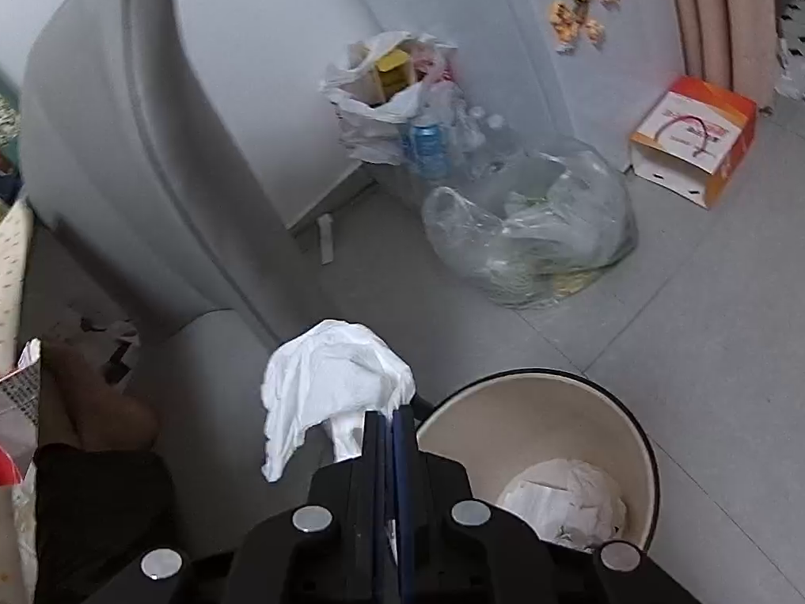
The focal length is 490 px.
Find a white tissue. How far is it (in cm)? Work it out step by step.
Pixel: (339, 370)
Edges: (265, 458), (378, 338)
Span in pixels = √((378 − 265)² + (458 − 338)²) = 165 px
True span ≈ 4.8 cm
Depth = focal length × true span / span in pixels = 490 × 4.8 / 165 = 14.3 cm
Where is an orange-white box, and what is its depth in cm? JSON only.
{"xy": [699, 131], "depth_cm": 79.7}
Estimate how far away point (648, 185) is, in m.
0.92
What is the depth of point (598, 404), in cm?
38.7
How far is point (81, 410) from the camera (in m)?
0.57
